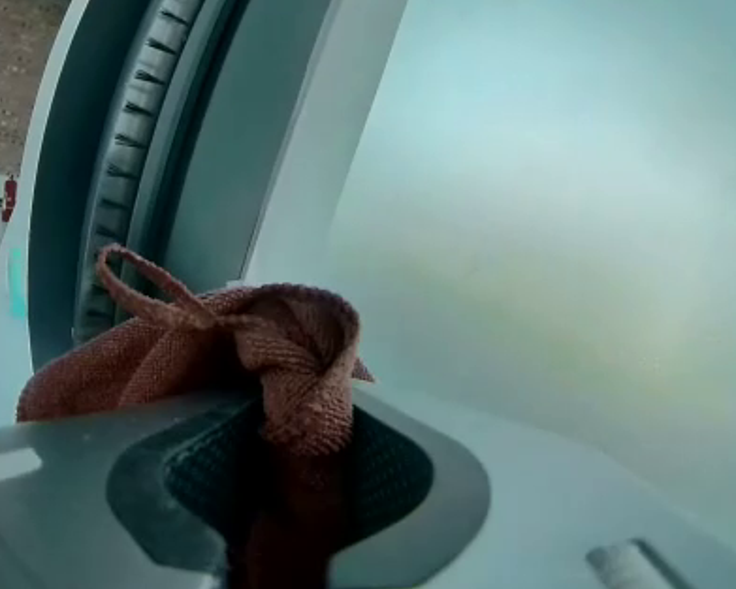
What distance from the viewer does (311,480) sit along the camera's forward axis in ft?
0.28

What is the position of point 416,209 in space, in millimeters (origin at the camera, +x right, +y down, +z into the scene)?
(20, -32, 108)

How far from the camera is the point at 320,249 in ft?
0.43

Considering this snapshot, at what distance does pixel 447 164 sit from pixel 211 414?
0.12m

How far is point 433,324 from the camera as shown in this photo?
0.361ft

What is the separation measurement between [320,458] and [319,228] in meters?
0.10

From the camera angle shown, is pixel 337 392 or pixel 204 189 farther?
pixel 204 189

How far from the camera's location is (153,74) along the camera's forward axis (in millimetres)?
73

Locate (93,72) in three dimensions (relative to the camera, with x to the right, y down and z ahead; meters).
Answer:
(-0.124, -0.100, 0.066)

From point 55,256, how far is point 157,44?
4.87 inches

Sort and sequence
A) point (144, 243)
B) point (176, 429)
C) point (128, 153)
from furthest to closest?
point (144, 243) → point (128, 153) → point (176, 429)

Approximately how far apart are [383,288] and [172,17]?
0.488 feet

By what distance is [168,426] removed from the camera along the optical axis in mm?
62

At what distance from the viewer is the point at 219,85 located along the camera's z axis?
0.09 meters

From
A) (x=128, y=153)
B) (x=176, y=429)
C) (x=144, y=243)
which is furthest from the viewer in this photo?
(x=144, y=243)

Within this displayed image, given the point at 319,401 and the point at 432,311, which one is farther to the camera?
the point at 432,311

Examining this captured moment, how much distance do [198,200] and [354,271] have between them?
0.08 metres

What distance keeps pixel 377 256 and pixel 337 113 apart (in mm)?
74

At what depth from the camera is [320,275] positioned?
0.13 metres

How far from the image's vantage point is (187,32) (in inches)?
2.81

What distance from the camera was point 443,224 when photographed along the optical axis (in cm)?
10.4

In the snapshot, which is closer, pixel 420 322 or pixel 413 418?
pixel 413 418

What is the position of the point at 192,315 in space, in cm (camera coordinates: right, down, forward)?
(-5.6, 0.8, 8.1)
